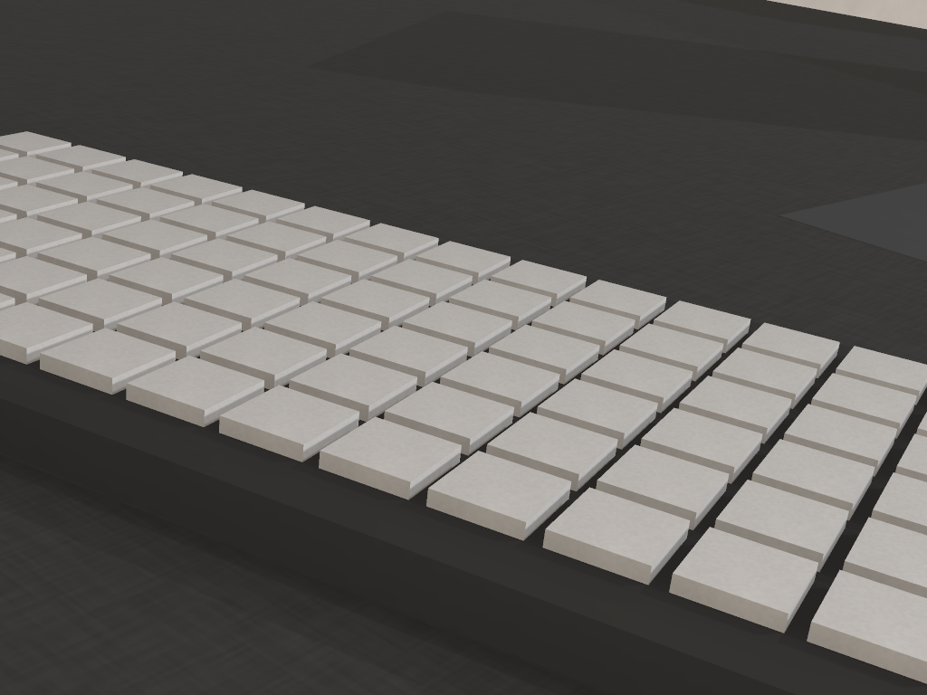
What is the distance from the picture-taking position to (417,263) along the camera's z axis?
291mm

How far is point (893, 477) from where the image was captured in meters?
0.21

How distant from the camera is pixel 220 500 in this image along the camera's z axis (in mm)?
201

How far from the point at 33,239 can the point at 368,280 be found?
2.81 inches

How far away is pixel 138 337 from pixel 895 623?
0.14m

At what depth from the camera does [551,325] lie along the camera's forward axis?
0.26 meters

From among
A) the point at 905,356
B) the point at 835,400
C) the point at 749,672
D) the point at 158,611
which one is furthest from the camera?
the point at 905,356

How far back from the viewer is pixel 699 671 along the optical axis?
170 millimetres

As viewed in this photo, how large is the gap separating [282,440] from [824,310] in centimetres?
18.8

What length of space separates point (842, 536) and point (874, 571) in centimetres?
1.5

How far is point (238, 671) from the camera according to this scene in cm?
17.6

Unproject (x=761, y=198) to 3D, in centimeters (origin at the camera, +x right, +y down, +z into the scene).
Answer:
(10.2, -5.1, 45.3)

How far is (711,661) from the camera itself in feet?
0.55

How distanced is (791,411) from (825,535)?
0.05m

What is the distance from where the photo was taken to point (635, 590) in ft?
0.59

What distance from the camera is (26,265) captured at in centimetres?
26.4

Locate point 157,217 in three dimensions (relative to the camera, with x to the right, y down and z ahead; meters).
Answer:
(-0.071, -0.030, 0.308)

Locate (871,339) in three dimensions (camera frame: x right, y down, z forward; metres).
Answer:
(0.101, -0.002, 0.328)

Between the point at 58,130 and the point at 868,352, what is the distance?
0.930ft

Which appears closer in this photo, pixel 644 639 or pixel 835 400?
pixel 644 639

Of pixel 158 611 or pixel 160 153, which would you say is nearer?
pixel 158 611

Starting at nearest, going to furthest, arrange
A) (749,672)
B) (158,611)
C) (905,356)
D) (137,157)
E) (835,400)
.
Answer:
(749,672) < (158,611) < (835,400) < (905,356) < (137,157)

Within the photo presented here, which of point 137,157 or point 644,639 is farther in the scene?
point 137,157
